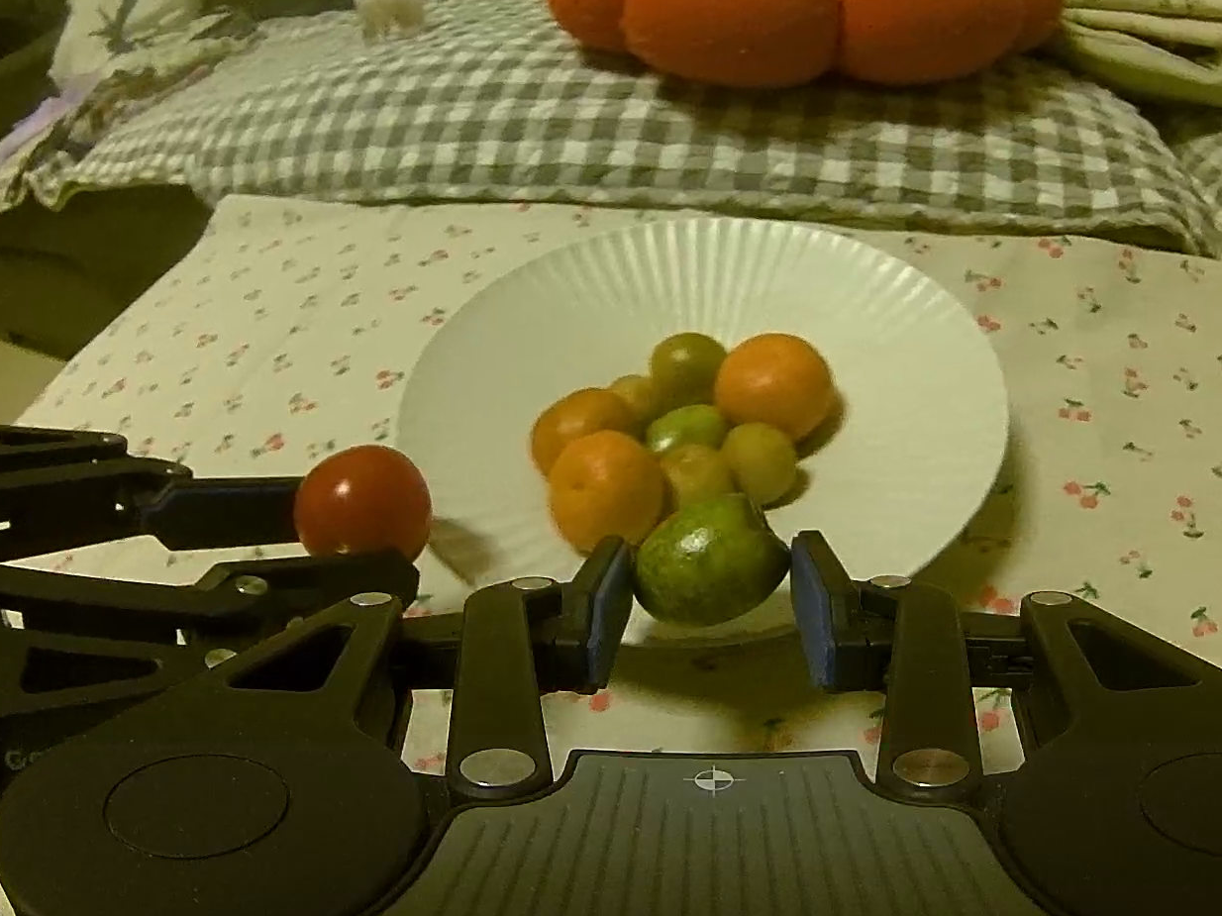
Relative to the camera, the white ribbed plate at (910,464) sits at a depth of 23.2 cm.
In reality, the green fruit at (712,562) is 2.8 cm wide.
